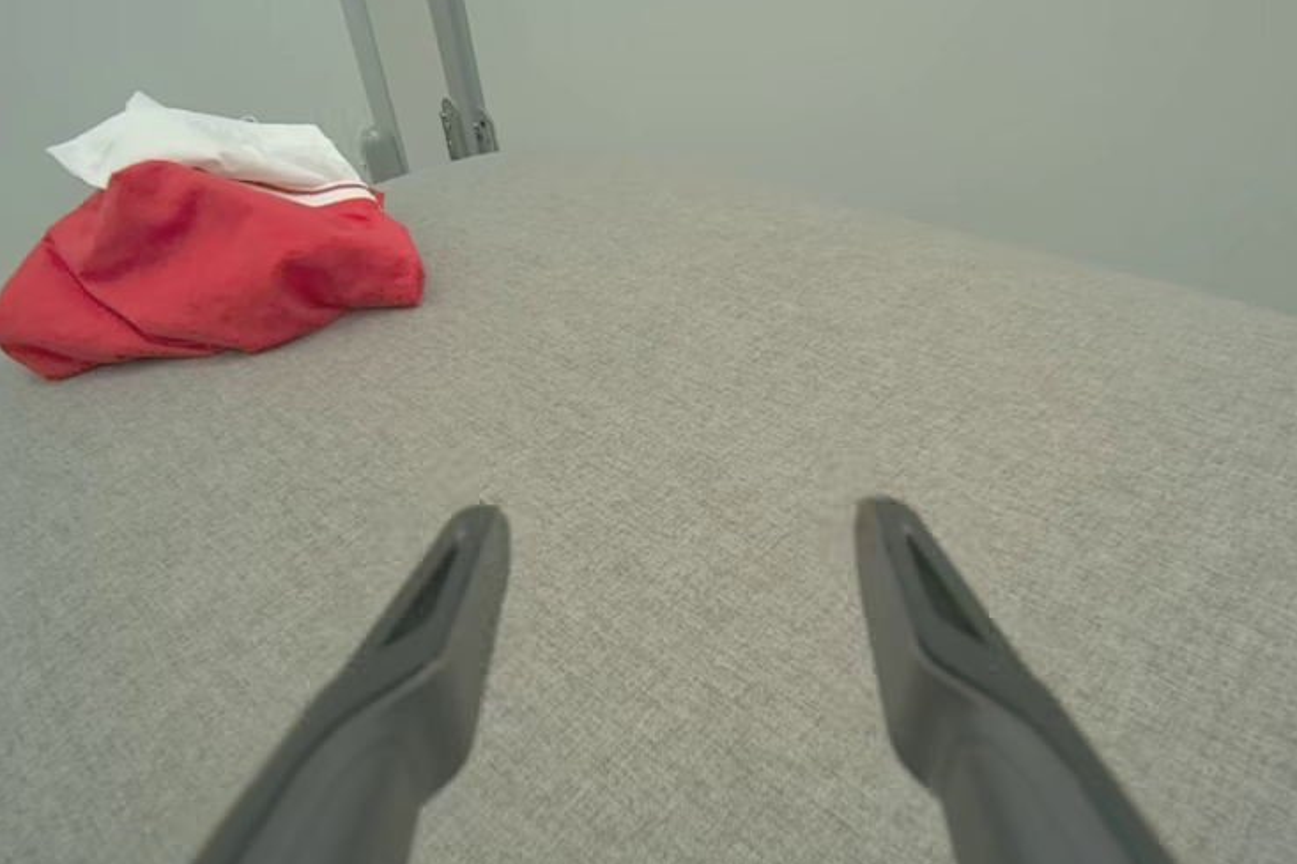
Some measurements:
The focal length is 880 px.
Not the length, the width: how wide is the red garment seen at (x=190, y=264)? Answer: Best guess: 7.3 cm.
How long is the red garment seen at (x=190, y=264) at its longest point? Answer: Roughly 17.0 cm at its longest.
